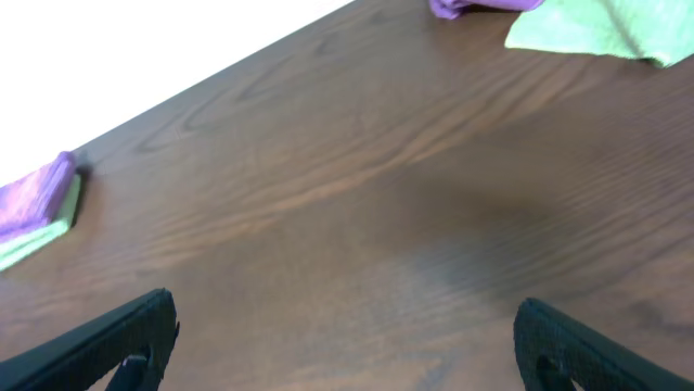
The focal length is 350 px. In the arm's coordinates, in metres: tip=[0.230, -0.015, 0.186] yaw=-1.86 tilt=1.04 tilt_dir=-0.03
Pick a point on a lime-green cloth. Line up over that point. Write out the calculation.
Lime-green cloth: pixel (630, 28)
Where the gripper would land: (455, 379)
Offset right in the picture ≈ 0.199 m
Offset up in the picture ≈ 0.276 m
Picture right, in the arm's axes = (cos(yaw), sin(yaw)) = (cos(-1.86), sin(-1.86)) = (-0.285, -0.958)
Picture up, in the arm's axes = (-sin(yaw), cos(yaw)) = (0.958, -0.285)
Move = offset right × picture right + offset up × picture up = 0.199 × (-0.285, -0.958) + 0.276 × (0.958, -0.285) = (0.208, -0.269) m
Target = tip + move = (0.230, -0.015) + (0.208, -0.269) = (0.438, -0.284) m
Distance to move = √(0.208² + (-0.269)²) = 0.340 m
Lined up before the move (within 0.02 m)? 0.340 ≥ 0.02, so no
